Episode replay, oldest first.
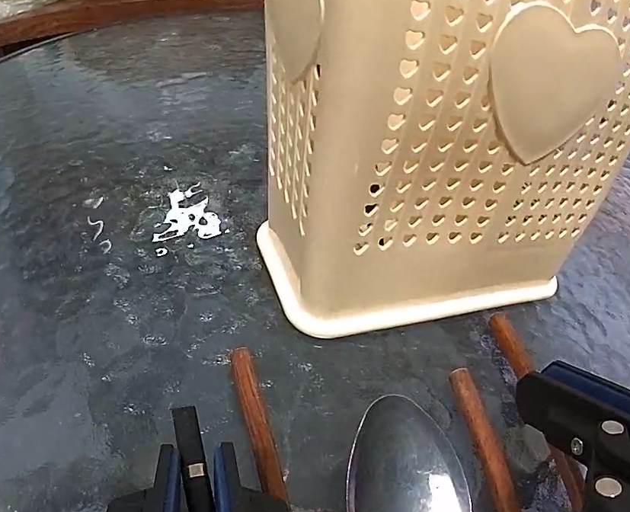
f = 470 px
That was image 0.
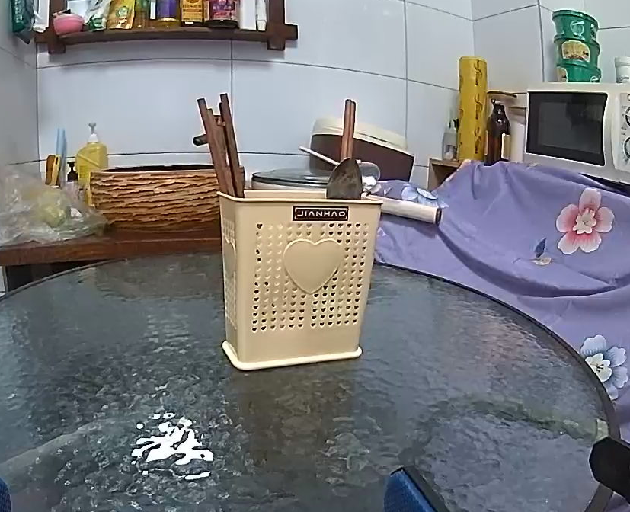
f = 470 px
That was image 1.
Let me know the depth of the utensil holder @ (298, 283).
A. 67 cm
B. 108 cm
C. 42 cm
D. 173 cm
C. 42 cm
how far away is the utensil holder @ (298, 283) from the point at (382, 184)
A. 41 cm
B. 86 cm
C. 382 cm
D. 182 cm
B. 86 cm
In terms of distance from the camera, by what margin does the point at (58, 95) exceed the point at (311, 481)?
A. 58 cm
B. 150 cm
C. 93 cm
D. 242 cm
C. 93 cm
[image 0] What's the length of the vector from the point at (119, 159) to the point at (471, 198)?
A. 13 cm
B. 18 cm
B. 18 cm
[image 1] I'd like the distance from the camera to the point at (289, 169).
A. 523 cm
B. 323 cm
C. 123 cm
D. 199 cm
C. 123 cm
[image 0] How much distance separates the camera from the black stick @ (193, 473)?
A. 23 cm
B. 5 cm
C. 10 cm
C. 10 cm
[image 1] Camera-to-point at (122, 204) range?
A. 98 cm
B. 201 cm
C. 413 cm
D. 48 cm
A. 98 cm
